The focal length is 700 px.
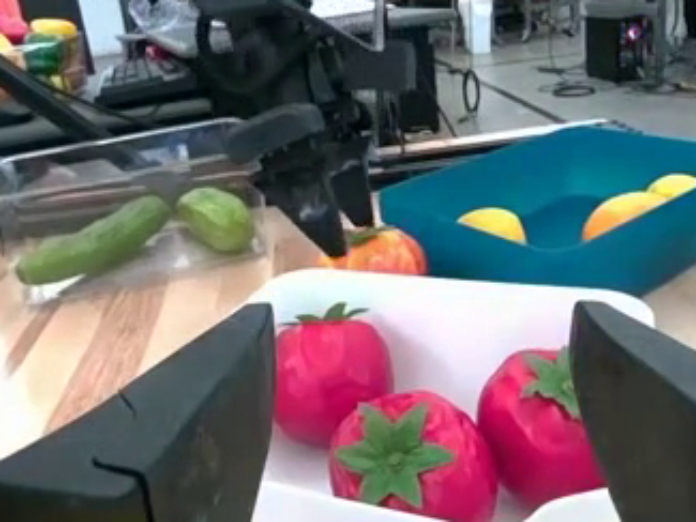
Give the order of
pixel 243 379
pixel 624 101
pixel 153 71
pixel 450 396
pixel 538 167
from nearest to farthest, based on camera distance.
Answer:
pixel 243 379
pixel 450 396
pixel 538 167
pixel 153 71
pixel 624 101

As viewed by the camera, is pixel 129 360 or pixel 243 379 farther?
pixel 129 360

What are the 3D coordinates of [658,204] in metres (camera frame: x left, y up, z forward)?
(-0.201, 0.037, 0.449)

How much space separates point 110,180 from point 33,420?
0.208m

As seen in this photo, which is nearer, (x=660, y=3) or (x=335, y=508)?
(x=335, y=508)

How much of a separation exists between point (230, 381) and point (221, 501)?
0.013 meters

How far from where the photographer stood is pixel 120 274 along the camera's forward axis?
60.1 cm

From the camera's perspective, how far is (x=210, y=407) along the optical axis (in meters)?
0.076

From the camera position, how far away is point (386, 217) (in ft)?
1.692

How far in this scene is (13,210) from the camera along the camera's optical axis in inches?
21.68

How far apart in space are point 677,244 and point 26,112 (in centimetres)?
70.0

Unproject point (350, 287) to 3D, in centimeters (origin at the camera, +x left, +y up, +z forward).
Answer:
(-0.1, -1.4, 37.3)

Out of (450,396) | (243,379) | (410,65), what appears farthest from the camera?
(410,65)

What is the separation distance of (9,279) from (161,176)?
19.4 cm

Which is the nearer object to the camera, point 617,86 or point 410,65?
point 410,65

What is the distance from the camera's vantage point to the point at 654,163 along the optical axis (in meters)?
0.617

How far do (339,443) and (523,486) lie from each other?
0.079m

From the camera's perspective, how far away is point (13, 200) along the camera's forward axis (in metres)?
0.545

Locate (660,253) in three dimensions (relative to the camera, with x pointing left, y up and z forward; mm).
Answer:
(-211, 5, 471)

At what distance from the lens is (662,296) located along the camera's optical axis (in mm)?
476

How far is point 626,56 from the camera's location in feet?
13.587

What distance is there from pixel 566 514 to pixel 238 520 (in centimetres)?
15.9

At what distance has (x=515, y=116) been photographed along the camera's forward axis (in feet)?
12.118
